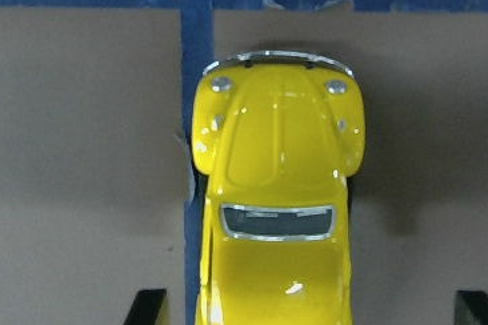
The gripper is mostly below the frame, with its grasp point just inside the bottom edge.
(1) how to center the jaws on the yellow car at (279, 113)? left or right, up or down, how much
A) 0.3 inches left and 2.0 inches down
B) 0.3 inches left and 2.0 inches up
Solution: B)
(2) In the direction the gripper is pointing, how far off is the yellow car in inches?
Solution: 0.4 inches
